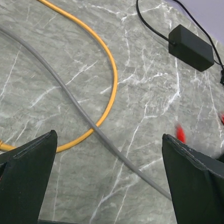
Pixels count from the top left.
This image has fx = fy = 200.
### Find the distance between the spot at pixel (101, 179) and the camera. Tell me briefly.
Roughly 254 millimetres.

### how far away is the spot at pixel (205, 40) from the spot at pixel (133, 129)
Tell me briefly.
approx 387 millimetres

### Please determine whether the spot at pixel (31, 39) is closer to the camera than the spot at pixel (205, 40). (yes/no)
yes

